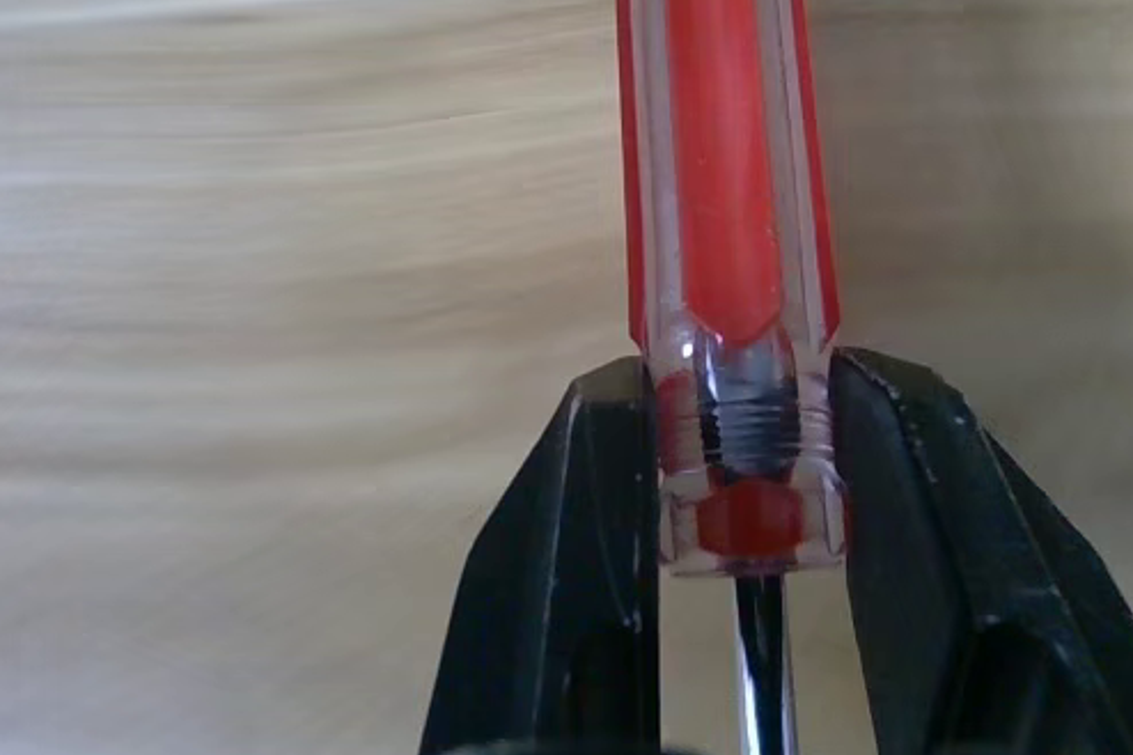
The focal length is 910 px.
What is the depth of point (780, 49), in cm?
10.3
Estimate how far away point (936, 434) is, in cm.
8.0
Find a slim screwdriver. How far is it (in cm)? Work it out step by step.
Location: (721, 166)
Opposite edges: (632, 331), (838, 321)
Apparent size = √((838 - 632)² + (331 - 321)²) = 206 px
True size ≈ 2.3 cm
Distance = focal length · true size / apparent size = 910 · 2.3 / 206 = 10.2 cm
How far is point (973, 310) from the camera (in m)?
0.123
